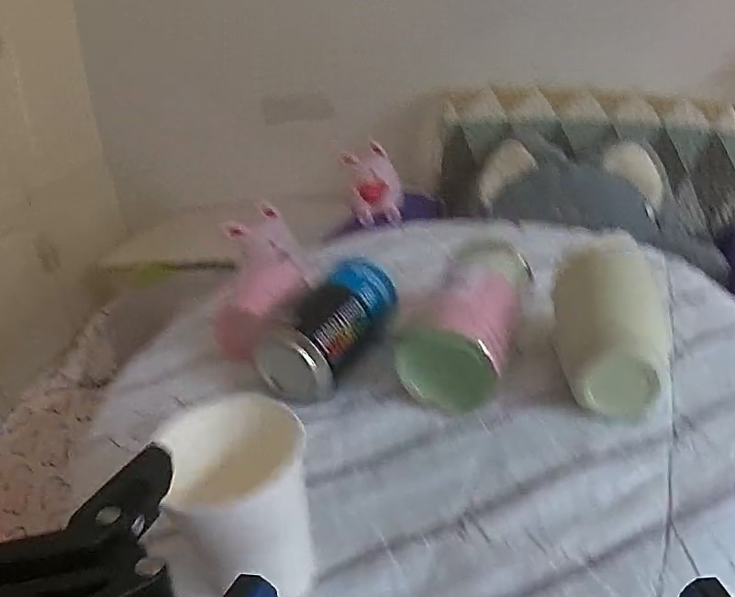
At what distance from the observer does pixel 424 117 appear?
1320 mm

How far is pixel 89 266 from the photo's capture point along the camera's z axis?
6.809 ft

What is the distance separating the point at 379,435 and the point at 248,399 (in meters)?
0.114

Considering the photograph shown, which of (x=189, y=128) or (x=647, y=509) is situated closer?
(x=647, y=509)

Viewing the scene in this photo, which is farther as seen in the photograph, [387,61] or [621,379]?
[387,61]

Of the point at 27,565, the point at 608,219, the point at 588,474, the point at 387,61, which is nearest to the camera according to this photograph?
the point at 27,565

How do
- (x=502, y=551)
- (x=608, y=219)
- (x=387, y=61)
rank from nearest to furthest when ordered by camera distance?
(x=502, y=551)
(x=608, y=219)
(x=387, y=61)

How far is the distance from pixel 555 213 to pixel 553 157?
131mm

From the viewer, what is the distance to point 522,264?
16.68 inches

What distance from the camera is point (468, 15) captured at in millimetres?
1287

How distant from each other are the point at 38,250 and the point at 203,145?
717mm

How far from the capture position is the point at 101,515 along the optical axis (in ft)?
0.448

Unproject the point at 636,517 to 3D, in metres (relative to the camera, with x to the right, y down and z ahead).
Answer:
(0.135, 0.108, 0.247)

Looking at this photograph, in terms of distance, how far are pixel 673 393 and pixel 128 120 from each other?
2.125 metres

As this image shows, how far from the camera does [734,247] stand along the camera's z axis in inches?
34.81

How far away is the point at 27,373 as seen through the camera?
1830 millimetres

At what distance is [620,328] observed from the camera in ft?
1.006

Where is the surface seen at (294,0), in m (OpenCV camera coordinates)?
(-0.245, -0.874, 1.479)

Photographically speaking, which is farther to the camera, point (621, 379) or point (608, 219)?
point (608, 219)

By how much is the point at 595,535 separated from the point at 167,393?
342mm

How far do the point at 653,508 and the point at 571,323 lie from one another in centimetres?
13.1

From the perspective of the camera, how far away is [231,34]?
5.304 ft

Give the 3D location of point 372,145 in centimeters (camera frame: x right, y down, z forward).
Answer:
(0.0, -32.1, 115.9)
